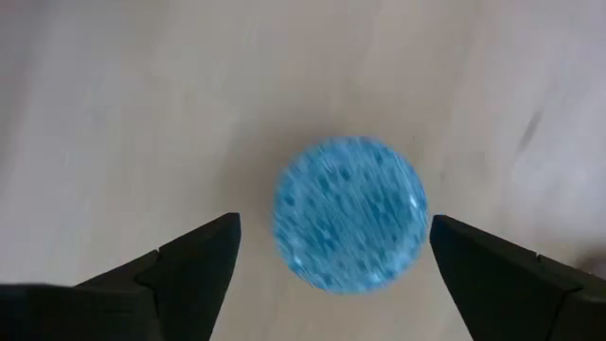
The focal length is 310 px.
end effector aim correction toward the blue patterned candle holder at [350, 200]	7 mm to the right and 5 mm up.
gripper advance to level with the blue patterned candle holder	12 mm.
